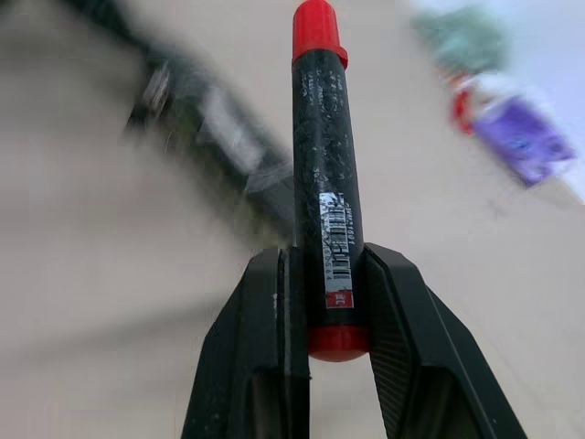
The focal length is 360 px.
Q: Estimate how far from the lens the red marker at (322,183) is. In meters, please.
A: Close to 0.093 meters.
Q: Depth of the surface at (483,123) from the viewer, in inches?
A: The surface at (483,123) sits about 20.2 inches away.
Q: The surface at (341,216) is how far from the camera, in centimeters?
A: The surface at (341,216) sits about 8.8 centimeters away.
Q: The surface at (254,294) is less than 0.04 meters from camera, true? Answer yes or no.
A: No.
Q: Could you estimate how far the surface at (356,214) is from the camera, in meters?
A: The surface at (356,214) sits about 0.092 meters away.
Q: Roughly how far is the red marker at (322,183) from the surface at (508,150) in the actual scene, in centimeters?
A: Looks like 51.1 centimeters.
